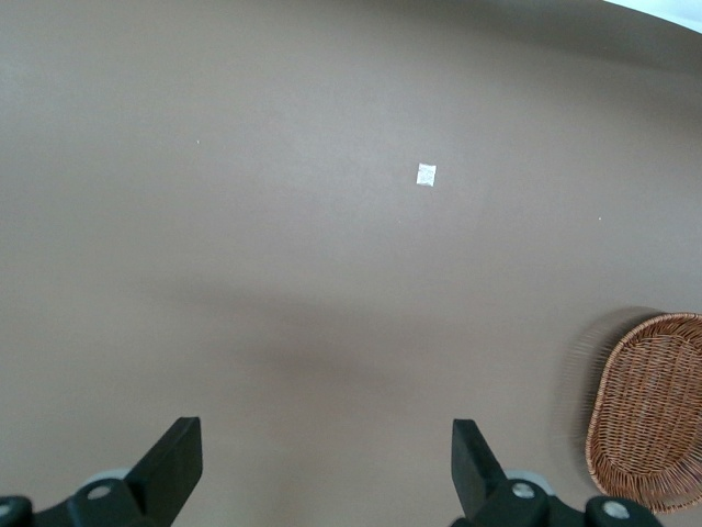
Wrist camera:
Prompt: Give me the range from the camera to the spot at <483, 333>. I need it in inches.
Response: Somewhere near 24.3 in.

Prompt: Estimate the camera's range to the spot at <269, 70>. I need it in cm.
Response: Close to 55.8 cm.

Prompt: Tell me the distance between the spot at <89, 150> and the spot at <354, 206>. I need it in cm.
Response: roughly 36.3 cm

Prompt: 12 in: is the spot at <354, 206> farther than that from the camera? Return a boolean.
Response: True

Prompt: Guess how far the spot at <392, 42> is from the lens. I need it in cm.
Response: Depth: 55.8 cm.

